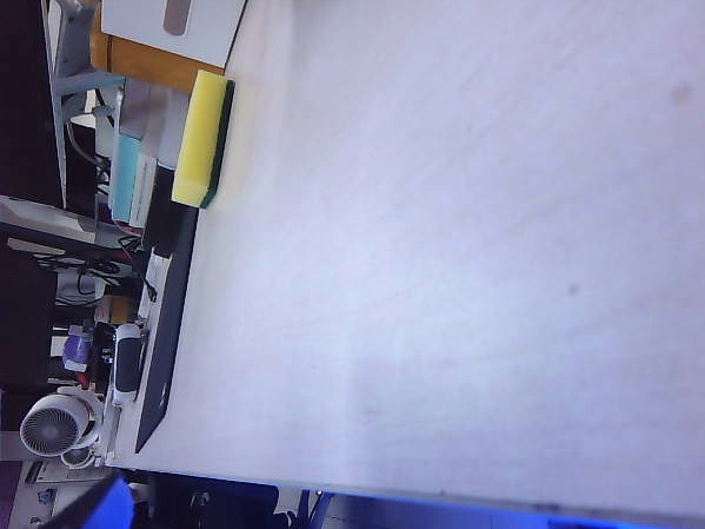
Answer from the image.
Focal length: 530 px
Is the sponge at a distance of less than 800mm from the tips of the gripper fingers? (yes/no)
Yes
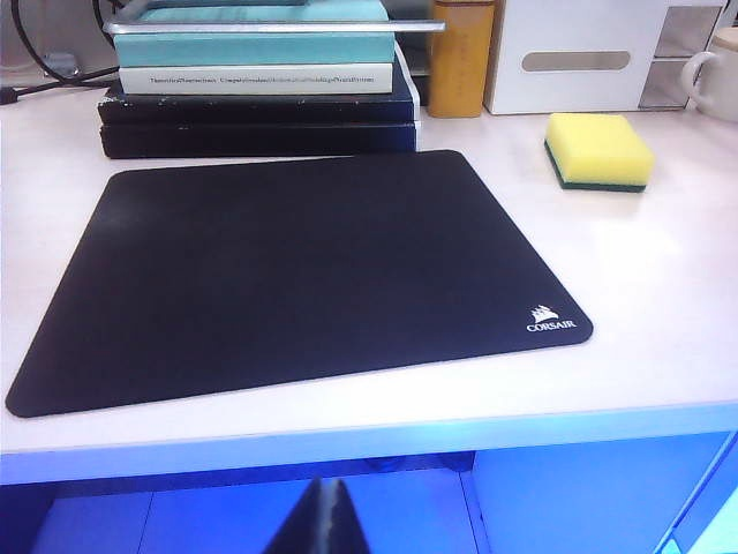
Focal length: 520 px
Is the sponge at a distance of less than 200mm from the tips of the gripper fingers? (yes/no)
No
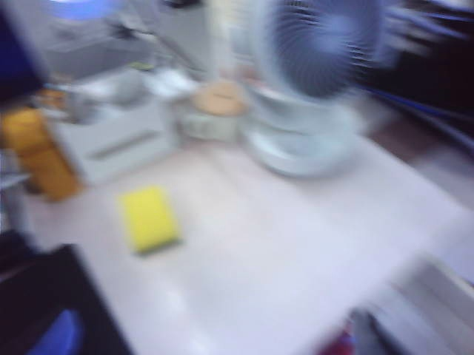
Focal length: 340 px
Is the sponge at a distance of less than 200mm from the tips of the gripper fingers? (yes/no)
No
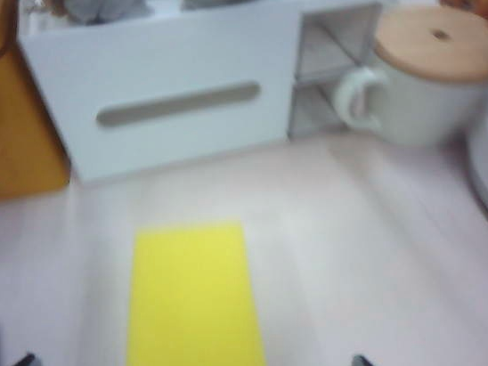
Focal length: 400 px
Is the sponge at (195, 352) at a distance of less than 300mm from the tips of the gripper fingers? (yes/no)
Yes
